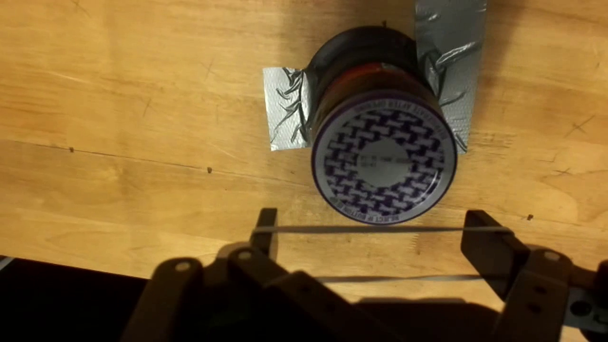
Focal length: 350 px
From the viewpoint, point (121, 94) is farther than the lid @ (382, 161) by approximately 15 centimeters.
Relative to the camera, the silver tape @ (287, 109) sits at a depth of 29 centimeters.
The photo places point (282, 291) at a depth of 9 centimeters.
